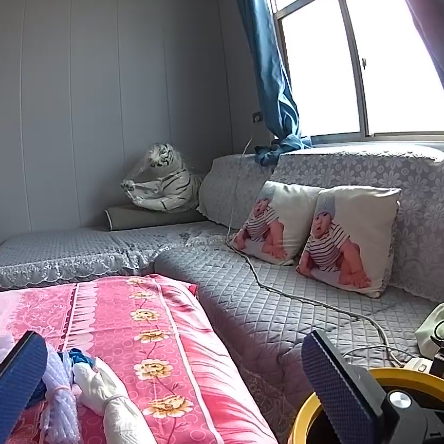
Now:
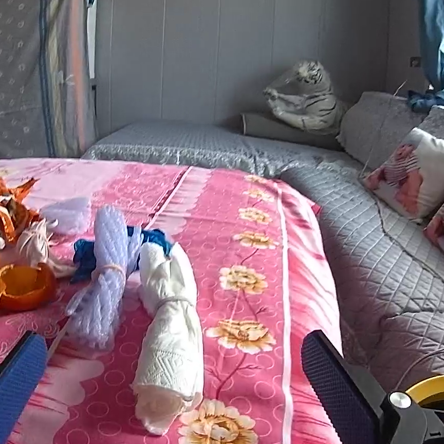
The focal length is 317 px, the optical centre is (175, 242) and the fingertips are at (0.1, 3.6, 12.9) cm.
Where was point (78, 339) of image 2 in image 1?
out of view
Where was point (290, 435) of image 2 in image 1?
out of view
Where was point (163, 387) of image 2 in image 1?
out of view
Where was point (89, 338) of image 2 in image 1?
[66, 441]
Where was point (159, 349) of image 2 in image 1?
[120, 431]
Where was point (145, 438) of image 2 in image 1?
out of view
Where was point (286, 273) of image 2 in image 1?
[183, 354]
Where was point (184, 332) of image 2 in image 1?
[130, 416]
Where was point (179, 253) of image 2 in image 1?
[101, 364]
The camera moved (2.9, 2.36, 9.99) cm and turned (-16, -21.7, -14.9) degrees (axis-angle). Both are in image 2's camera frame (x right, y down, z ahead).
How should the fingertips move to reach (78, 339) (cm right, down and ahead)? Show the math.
Same point in image 1: out of view, so can't triangulate
Depth ≈ 23.1 cm
Right of the camera ≈ -7.6 cm
Down from the camera ≈ 7.6 cm
From the fingertips = (right, down, depth) − fingertips = (-7.6, 7.6, 23.1) − (0.1, 3.6, 12.9) = (-7.7, 4.0, 10.2) cm
Between the fingers? no
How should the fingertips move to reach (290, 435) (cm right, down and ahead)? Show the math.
Same point in image 1: out of view, so can't triangulate
Depth ≈ 16.5 cm
Right of the camera ≈ 7.3 cm
Down from the camera ≈ 12.3 cm
From the fingertips = (right, down, depth) − fingertips = (7.3, 12.3, 16.5) − (0.1, 3.6, 12.9) = (7.2, 8.7, 3.6) cm
Between the fingers? no
